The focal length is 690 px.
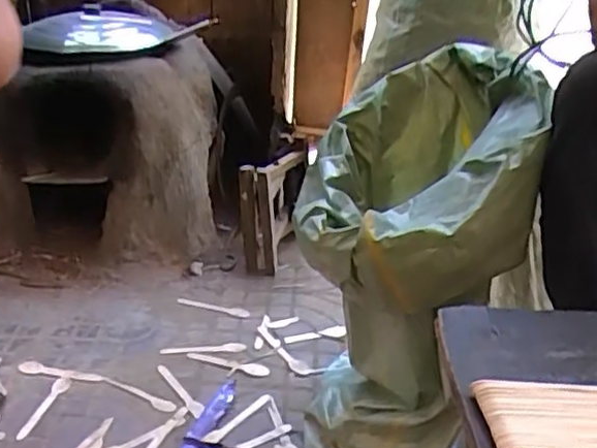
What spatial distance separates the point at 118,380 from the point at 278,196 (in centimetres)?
50.5

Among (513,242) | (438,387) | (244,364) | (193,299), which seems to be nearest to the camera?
(513,242)

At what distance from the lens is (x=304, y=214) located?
0.900 m

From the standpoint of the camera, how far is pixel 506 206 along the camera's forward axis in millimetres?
776

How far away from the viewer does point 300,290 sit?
141.5 cm

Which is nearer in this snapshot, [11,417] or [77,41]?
[11,417]

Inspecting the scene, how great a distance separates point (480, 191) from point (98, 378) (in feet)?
2.481

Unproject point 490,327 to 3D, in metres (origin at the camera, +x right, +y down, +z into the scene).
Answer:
(0.169, 0.092, 0.616)

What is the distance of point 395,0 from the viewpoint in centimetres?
144.2

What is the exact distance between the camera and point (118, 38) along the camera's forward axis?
1.621m

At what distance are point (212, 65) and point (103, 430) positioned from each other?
91.4 centimetres

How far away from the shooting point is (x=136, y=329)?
4.310ft

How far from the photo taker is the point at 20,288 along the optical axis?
4.939 ft

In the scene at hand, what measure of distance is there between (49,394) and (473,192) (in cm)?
79.2

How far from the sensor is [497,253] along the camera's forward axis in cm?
79.2

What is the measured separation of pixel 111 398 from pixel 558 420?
850 millimetres

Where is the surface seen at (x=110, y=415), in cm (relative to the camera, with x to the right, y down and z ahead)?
(-31.0, 31.5, 111.6)

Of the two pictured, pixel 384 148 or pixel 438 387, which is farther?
pixel 384 148

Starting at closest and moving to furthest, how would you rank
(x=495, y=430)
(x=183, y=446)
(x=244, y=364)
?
(x=495, y=430), (x=183, y=446), (x=244, y=364)

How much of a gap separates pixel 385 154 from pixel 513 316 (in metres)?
0.446

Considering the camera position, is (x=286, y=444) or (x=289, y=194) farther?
(x=289, y=194)

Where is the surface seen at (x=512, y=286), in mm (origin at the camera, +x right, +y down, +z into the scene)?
(316, 93, 1035)

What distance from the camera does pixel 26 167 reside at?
1.537 metres
